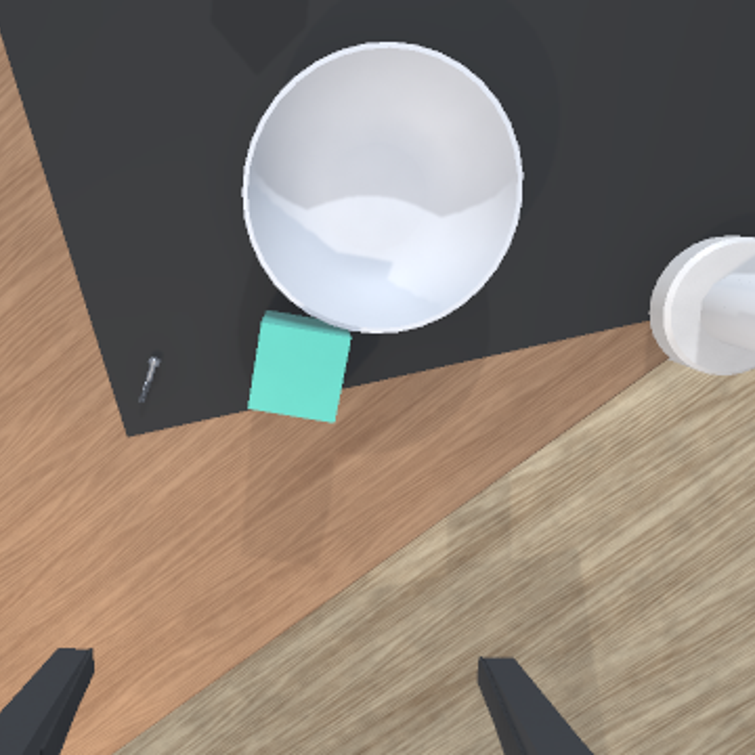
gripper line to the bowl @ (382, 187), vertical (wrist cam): up 12.2 centimetres
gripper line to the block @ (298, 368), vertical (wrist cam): up 1.4 centimetres
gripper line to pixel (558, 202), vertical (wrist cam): up 11.3 centimetres
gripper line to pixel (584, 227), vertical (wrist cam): up 9.8 centimetres
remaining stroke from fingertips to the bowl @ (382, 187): 30.1 centimetres
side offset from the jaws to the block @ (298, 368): right 0.4 centimetres
